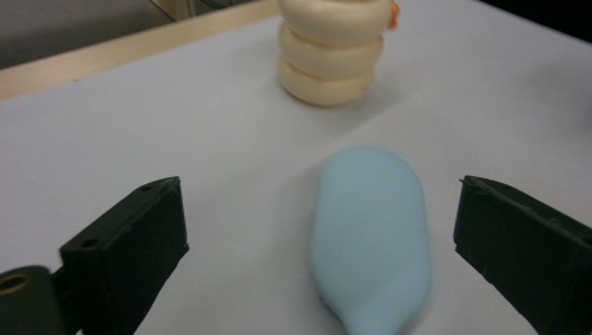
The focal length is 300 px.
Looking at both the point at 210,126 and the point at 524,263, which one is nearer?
the point at 524,263

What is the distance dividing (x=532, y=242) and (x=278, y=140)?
22.5 centimetres

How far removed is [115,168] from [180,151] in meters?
0.052

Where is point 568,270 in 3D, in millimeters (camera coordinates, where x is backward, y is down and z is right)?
(-62, 21, 56)

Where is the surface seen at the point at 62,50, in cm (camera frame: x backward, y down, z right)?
(-137.5, -53.4, -107.0)

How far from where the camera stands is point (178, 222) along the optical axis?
8.7 centimetres

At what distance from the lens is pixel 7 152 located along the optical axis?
0.805ft

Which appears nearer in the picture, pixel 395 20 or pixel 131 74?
pixel 395 20

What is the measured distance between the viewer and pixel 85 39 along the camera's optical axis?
1445mm

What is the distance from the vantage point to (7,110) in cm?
27.2

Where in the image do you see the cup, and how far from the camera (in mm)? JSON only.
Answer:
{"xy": [330, 56], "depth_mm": 264}

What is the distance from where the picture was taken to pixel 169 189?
0.275 feet

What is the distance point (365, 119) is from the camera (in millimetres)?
306

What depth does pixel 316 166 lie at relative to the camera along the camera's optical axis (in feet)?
0.865

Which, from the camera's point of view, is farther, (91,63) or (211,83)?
(91,63)

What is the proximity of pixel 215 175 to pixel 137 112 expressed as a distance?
109mm

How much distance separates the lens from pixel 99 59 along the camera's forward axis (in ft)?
1.233

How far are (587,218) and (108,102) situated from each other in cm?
43.9
